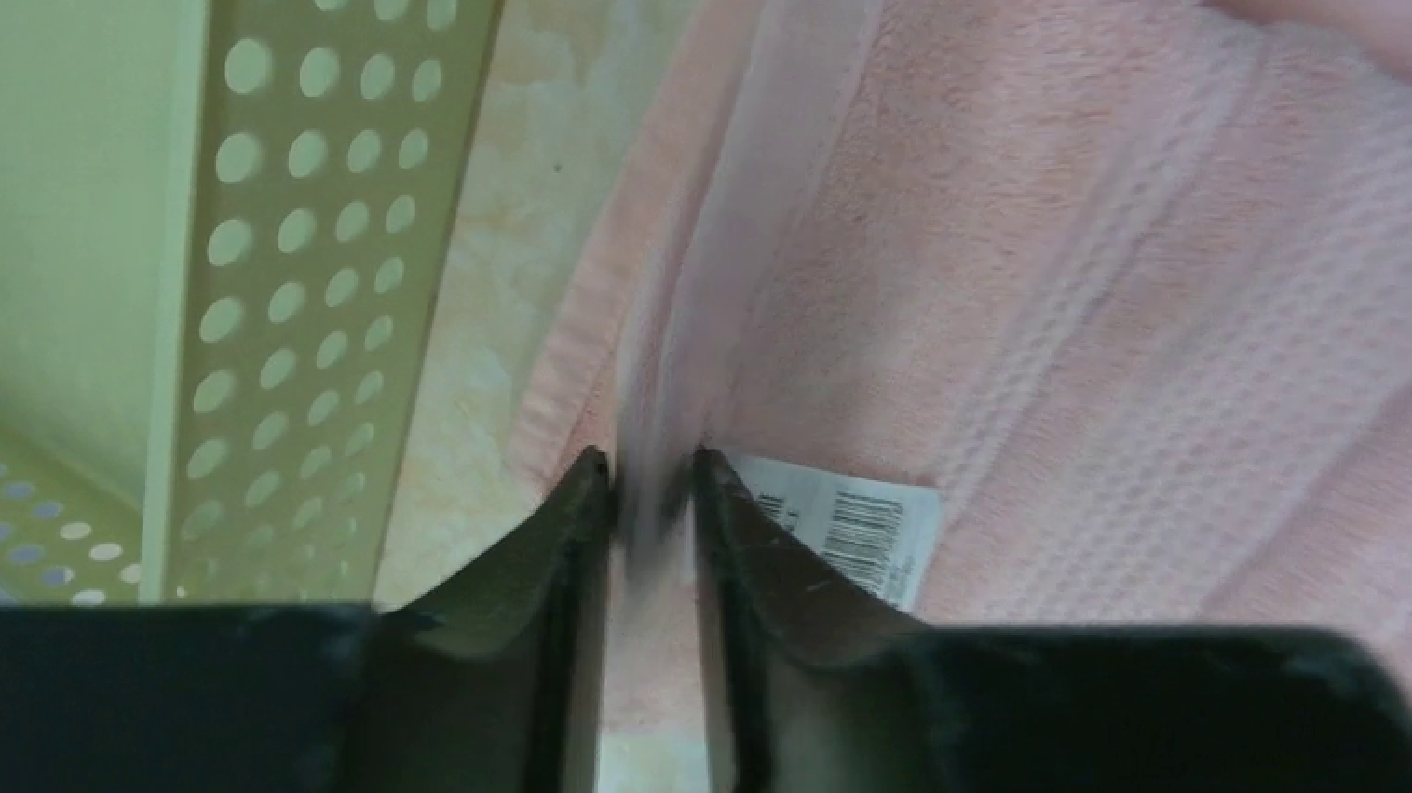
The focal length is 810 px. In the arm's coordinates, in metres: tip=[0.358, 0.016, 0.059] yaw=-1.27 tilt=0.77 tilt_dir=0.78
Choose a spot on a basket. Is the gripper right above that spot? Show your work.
Basket: pixel (159, 384)
Where the gripper would land: (696, 439)
Offset right in the picture ≈ -0.076 m
Offset up in the picture ≈ 0.017 m
Picture right, in the arm's axes = (cos(yaw), sin(yaw)) = (cos(-1.27), sin(-1.27)) = (0.296, -0.955)
Picture up, in the arm's axes = (-sin(yaw), cos(yaw)) = (0.955, 0.296)
Move = offset right × picture right + offset up × picture up = -0.076 × (0.296, -0.955) + 0.017 × (0.955, 0.296) = (-0.006, 0.078) m
Target = tip + move = (0.358, 0.016) + (-0.006, 0.078) = (0.352, 0.094) m
Distance to move = √((-0.006)² + 0.078²) = 0.078 m
Lined up (within 0.02 m)? 0.078 ≥ 0.02, so no
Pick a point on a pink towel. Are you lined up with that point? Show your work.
Pink towel: pixel (1003, 263)
Where the gripper would land: (696, 439)
Offset right in the picture ≈ 0.057 m
Offset up in the picture ≈ 0.038 m
Picture right, in the arm's axes = (cos(yaw), sin(yaw)) = (cos(-1.27), sin(-1.27)) = (0.296, -0.955)
Picture up, in the arm's axes = (-sin(yaw), cos(yaw)) = (0.955, 0.296)
Move = offset right × picture right + offset up × picture up = 0.057 × (0.296, -0.955) + 0.038 × (0.955, 0.296) = (0.053, -0.043) m
Target = tip + move = (0.358, 0.016) + (0.053, -0.043) = (0.411, -0.027) m
Distance to move = √(0.053² + (-0.043)²) = 0.068 m
Lined up (within 0.02 m)? 0.068 ≥ 0.02, so no
